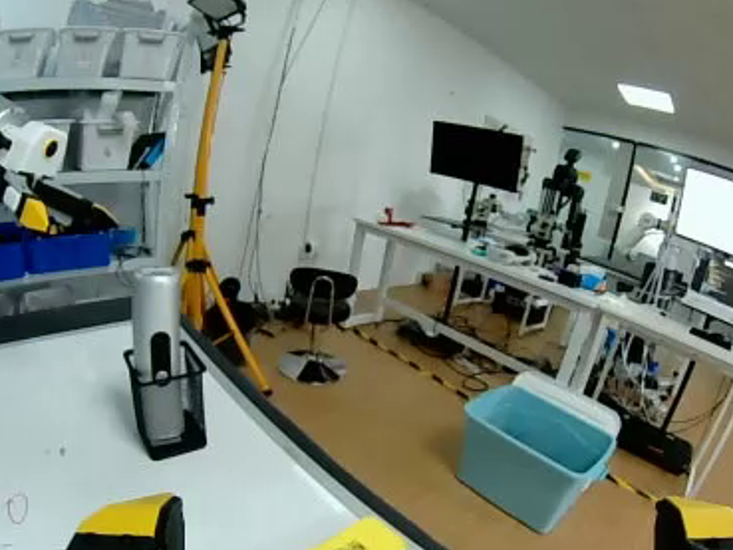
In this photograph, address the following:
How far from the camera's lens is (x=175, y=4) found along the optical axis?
188.5 centimetres

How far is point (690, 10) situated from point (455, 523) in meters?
3.287

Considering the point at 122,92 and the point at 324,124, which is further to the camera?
the point at 324,124

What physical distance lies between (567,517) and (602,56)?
12.674 feet

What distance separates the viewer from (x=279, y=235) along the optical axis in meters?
2.960

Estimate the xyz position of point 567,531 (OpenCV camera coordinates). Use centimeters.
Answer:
(72.3, 93.8, 120.1)

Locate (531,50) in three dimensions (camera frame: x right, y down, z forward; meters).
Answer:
(1.588, -2.364, 3.628)

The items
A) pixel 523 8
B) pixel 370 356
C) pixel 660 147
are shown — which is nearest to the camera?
pixel 370 356

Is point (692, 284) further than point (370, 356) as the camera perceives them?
No

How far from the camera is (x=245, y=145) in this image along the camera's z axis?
8.513 feet

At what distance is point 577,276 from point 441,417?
3.075 ft

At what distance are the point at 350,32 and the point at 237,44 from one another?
93.2 cm

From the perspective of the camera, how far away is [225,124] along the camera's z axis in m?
2.451

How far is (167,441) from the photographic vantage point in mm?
381

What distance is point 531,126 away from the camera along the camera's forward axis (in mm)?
4817

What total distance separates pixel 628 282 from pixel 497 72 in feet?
8.688

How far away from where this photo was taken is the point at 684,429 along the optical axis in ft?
6.508

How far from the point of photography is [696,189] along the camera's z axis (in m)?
1.517

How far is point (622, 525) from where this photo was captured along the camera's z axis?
3.953 ft

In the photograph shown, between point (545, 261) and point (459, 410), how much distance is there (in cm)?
118.8

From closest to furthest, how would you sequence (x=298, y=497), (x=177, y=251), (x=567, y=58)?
(x=298, y=497), (x=177, y=251), (x=567, y=58)

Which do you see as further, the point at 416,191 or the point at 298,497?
the point at 416,191

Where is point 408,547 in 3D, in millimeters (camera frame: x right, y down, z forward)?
(32, 244, 319)
